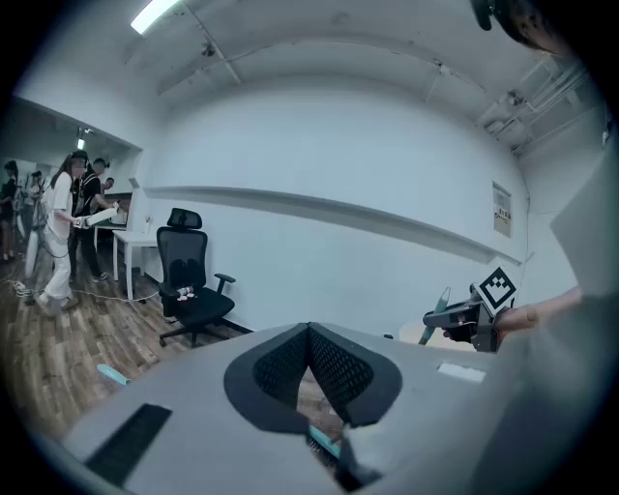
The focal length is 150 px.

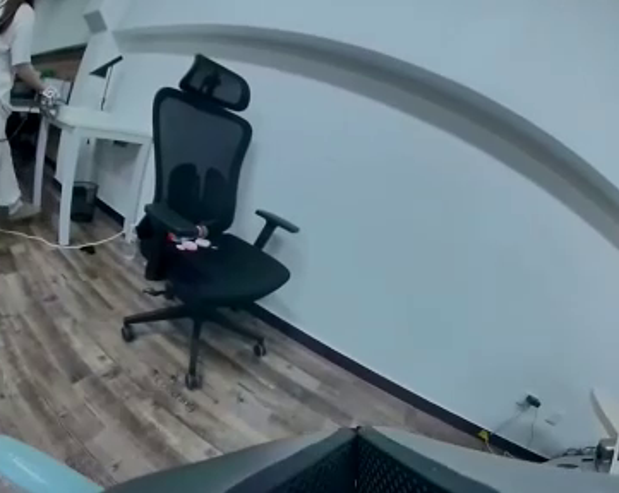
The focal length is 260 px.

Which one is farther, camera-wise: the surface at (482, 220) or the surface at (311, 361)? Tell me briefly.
the surface at (311, 361)
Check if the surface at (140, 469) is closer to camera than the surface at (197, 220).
yep
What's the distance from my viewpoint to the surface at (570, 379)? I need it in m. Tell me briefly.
The depth is 0.850m.
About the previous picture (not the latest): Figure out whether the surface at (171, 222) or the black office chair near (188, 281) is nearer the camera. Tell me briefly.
I'd say the surface at (171, 222).
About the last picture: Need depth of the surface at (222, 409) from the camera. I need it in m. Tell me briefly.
Somewhere near 0.877m.
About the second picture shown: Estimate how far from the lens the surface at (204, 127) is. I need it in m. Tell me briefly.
It's about 1.120m away.
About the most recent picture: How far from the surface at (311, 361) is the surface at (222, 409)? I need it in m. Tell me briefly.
The distance is about 0.577m.
